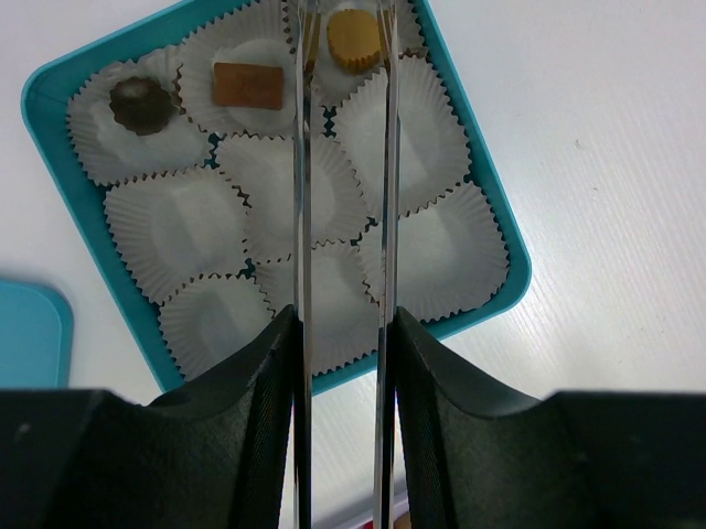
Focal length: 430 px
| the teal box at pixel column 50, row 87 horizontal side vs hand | left |
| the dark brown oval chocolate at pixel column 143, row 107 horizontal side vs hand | left |
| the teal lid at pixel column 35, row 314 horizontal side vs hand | left |
